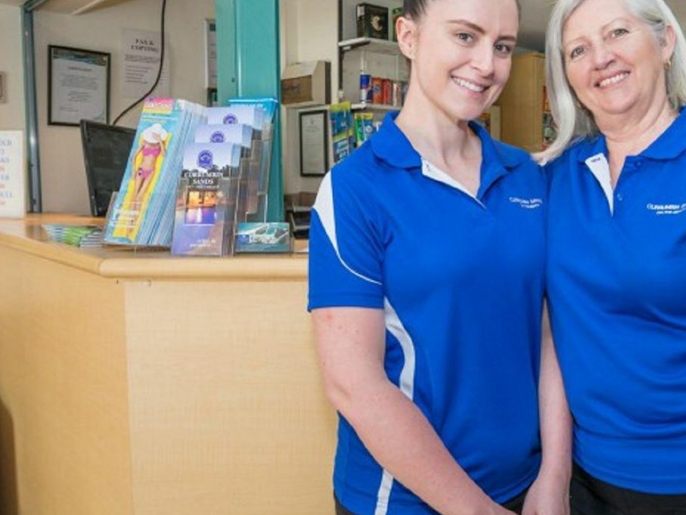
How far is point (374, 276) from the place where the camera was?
103 cm

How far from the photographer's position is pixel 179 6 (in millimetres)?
4042

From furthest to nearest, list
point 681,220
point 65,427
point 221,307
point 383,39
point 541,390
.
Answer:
point 383,39
point 65,427
point 221,307
point 541,390
point 681,220

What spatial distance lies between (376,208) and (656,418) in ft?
1.59

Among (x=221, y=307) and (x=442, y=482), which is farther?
(x=221, y=307)

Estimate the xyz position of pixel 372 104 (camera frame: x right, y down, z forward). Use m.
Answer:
(0.18, -0.85, 4.41)

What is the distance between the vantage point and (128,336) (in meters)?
1.60

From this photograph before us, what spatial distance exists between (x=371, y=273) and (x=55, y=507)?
148cm

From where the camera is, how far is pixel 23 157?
307 cm

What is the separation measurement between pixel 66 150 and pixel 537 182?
305 cm

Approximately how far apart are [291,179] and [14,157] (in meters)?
1.94

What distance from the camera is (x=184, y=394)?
5.26 ft

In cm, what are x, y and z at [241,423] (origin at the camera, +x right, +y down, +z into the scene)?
(-19, 33, 160)

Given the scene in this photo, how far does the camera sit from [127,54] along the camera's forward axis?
3.93 m

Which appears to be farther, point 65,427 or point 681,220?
point 65,427

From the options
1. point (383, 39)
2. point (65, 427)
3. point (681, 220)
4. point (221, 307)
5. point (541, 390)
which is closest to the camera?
point (681, 220)

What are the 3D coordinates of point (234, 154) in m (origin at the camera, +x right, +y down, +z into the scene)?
(-0.21, -0.21, 1.64)

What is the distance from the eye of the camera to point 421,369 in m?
1.06

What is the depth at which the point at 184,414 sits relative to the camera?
161 cm

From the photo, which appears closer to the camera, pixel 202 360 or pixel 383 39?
pixel 202 360

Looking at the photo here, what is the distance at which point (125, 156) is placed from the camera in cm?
317

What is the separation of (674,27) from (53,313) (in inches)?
62.1

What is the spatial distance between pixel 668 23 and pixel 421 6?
0.37 meters
